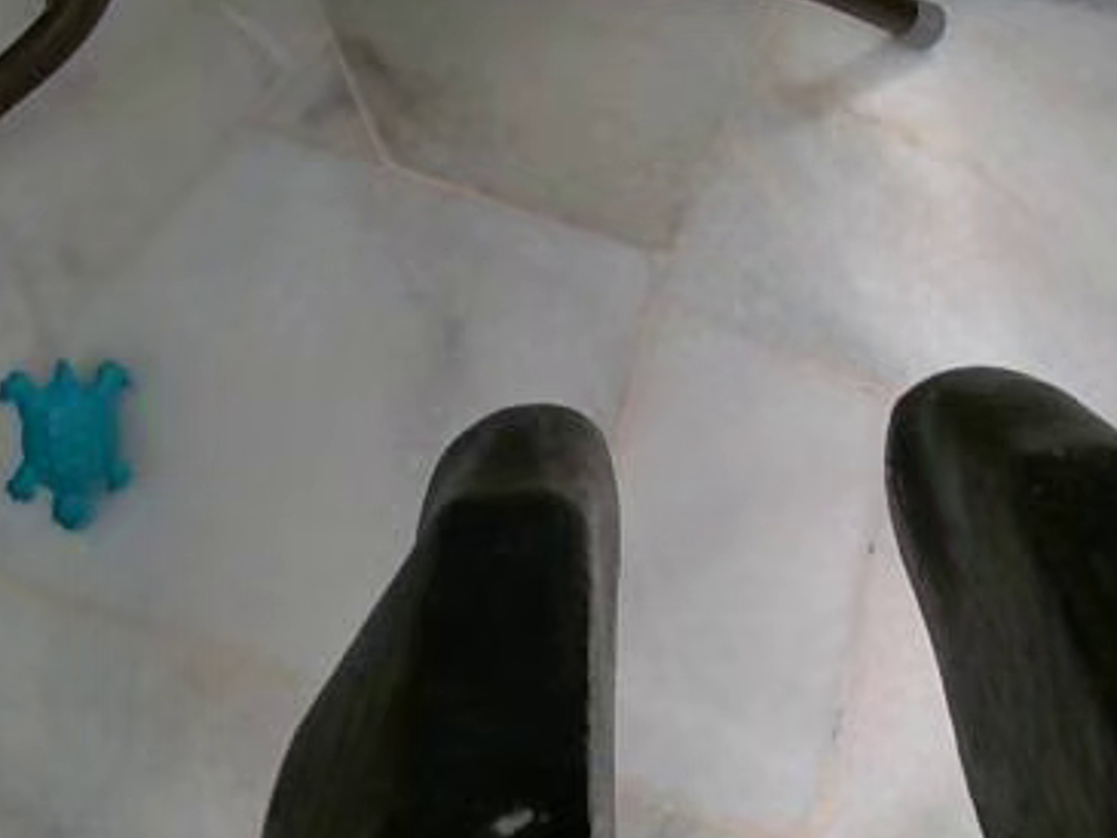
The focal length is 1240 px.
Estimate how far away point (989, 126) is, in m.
0.718
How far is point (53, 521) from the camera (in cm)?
67.1
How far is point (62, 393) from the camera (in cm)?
66.9
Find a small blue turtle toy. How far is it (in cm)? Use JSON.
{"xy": [65, 432], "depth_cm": 66.5}
